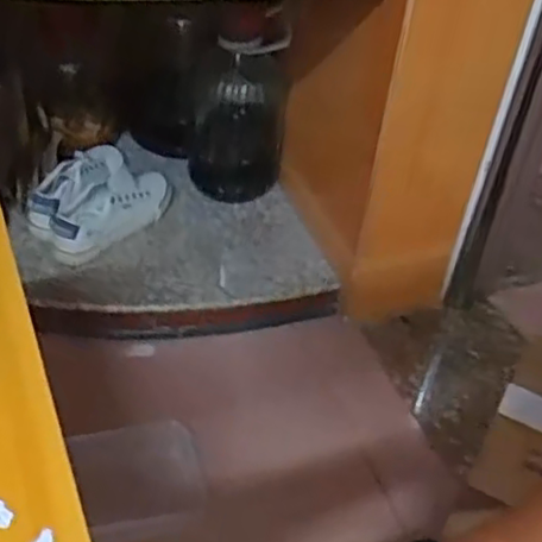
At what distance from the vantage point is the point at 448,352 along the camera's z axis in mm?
1276

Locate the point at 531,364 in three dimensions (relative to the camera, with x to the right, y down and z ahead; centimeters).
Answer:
(27.5, 10.0, 84.4)

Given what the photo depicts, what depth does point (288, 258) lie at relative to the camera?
1.30 metres

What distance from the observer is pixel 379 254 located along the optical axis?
1.25 meters

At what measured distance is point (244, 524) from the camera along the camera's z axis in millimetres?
967

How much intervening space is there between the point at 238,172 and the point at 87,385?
454 mm

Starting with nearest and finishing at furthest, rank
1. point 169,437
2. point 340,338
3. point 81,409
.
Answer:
1. point 169,437
2. point 81,409
3. point 340,338

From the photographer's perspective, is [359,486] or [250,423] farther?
[250,423]

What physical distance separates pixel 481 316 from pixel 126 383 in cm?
59.5

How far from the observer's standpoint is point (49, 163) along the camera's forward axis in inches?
55.65

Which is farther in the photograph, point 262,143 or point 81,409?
point 262,143

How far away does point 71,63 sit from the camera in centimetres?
136.8

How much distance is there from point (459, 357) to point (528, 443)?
0.53m

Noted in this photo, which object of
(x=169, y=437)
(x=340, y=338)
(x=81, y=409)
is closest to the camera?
(x=169, y=437)

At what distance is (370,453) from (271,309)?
0.883 ft

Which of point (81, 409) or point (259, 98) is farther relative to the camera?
point (259, 98)

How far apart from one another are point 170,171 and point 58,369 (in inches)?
19.22

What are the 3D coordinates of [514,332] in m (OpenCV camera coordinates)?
(0.391, 0.101, 1.291)

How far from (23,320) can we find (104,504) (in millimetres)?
471

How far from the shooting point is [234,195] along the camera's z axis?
1391mm

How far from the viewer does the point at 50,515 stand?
1.380 feet

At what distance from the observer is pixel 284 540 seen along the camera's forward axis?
3.162ft

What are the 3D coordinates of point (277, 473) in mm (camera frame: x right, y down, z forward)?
(8, 274, 1046)
